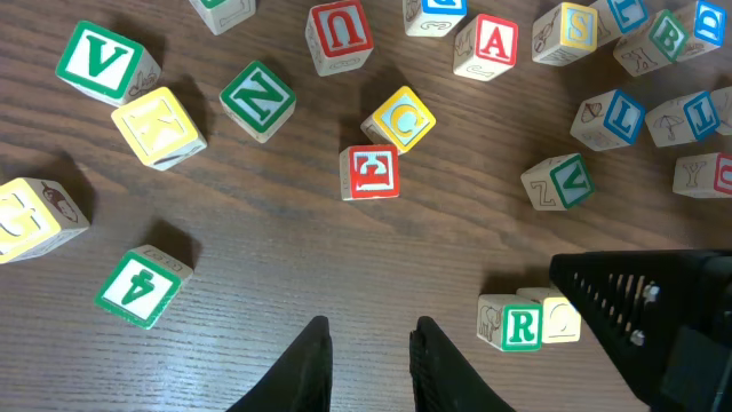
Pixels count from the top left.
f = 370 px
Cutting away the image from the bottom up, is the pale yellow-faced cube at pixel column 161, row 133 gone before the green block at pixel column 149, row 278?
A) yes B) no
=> B
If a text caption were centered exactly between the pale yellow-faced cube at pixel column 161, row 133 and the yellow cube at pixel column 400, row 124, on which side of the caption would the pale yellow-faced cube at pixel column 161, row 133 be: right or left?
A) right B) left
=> B
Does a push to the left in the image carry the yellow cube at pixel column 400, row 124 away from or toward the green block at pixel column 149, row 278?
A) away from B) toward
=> B
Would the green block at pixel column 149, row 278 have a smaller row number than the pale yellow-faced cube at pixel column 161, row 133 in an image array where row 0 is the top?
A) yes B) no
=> B
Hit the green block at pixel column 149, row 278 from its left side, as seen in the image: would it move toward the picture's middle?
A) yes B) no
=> A
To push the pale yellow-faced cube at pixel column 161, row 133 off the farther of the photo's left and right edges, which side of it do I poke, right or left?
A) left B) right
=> A
